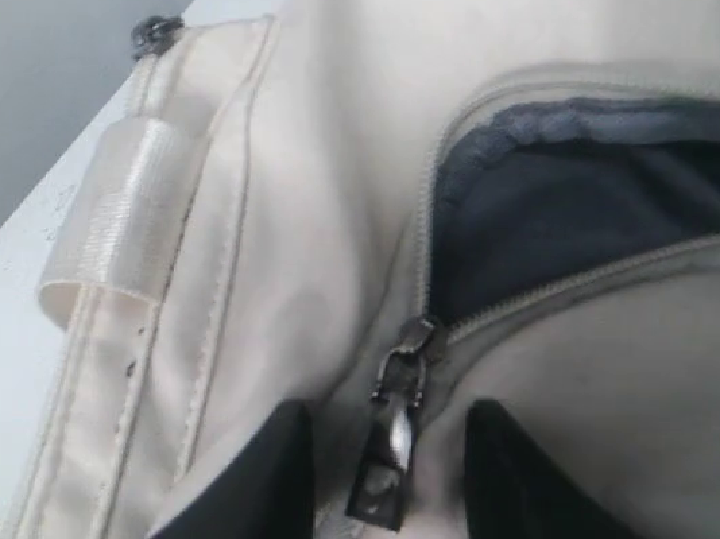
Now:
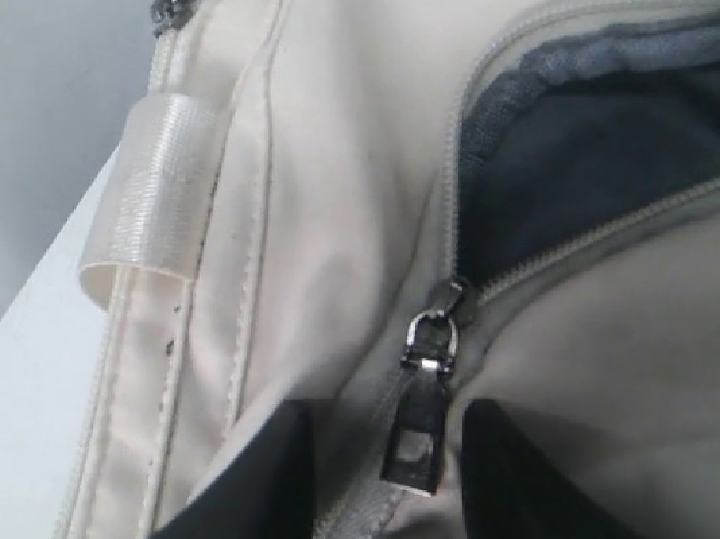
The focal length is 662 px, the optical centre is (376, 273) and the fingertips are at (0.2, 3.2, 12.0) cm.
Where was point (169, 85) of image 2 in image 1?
[146, 110]
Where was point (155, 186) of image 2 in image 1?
[128, 208]
